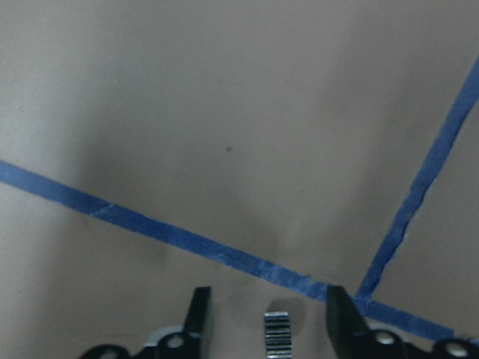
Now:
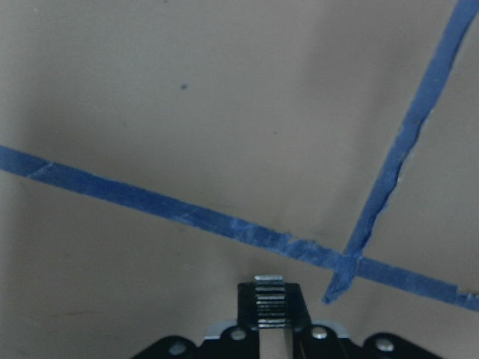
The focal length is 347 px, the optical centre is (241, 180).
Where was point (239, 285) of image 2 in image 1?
[262, 319]
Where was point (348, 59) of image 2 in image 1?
[366, 134]
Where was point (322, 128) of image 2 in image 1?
[342, 189]
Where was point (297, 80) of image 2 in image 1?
[323, 149]
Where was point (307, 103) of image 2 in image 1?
[331, 168]
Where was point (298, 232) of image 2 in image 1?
[316, 276]
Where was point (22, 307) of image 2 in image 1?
[70, 326]
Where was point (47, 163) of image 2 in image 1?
[108, 204]
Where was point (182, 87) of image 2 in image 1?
[227, 149]
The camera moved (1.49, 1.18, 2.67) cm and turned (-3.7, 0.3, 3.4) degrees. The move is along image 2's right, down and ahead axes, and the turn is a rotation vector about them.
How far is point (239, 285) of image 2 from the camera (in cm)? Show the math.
Match in image 1: (262, 319)
Lens distortion: small
Without the rotation = (262, 319) rotated by (3.7, -0.3, -3.4) degrees = (267, 292)
Shift in x = 267 - 239 = 28 px
Pixels from centre = 267 - 241 = 26 px
Depth = (focal length * move right - pixels from centre * move ahead) / shift = (347 * 1.49 - 26 * 2.67) / 28 = (517.03 - 69.42) / 28 = 447.61 / 28 = 16.0 cm
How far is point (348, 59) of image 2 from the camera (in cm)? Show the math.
Match in image 1: (366, 134)
Lens distortion: small
Without the rotation = (366, 134) rotated by (3.7, -0.3, -3.4) degrees = (362, 104)
Shift in y = 104 - 59 = 45 px
Pixels from centre = 104 - 180 = -76 px
Depth = (focal length * move down - pixels from centre * move ahead) / shift = (347 * 1.18 - (-76) * 2.67) / 45 = (409.46 - (-202.92)) / 45 = 612.38 / 45 = 13.6 cm
